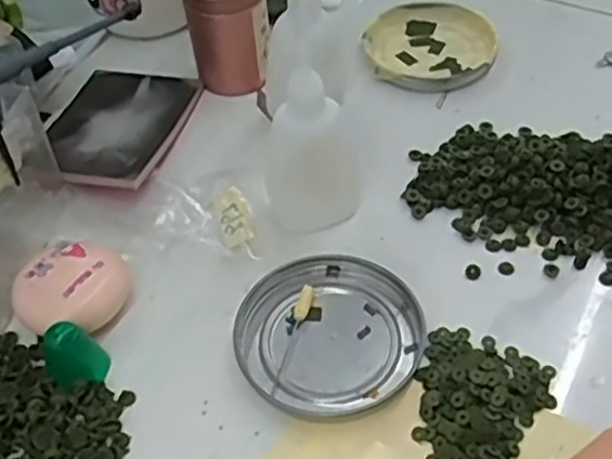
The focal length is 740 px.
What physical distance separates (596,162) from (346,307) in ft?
0.475

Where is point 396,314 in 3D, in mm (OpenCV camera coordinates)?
(40, 38, 325)

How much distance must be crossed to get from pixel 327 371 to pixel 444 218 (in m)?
0.104

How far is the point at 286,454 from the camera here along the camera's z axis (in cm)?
28.7

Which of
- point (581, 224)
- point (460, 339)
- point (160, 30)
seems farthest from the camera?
point (160, 30)

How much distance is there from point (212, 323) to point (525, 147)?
17.9 cm

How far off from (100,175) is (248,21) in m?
0.119

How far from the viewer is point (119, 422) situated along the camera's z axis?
29.7cm

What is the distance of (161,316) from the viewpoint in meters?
0.331

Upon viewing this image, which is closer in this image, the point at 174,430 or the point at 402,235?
the point at 174,430

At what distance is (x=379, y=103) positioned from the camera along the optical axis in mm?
425

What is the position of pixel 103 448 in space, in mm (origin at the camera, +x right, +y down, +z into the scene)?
(-79, 85, 289)

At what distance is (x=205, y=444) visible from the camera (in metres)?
0.293

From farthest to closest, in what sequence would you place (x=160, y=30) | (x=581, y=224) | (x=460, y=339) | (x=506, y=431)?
(x=160, y=30), (x=581, y=224), (x=460, y=339), (x=506, y=431)

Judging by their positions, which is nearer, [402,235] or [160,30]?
[402,235]

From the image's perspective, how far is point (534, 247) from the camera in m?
0.347

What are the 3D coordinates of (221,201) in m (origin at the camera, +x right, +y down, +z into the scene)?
(-0.042, -0.014, 0.368)

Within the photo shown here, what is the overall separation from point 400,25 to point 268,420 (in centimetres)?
28.2

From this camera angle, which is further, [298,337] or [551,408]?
[298,337]

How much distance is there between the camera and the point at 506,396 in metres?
0.292

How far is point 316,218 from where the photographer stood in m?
0.355

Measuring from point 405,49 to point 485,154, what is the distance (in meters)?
0.109

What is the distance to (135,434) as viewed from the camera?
11.71 inches
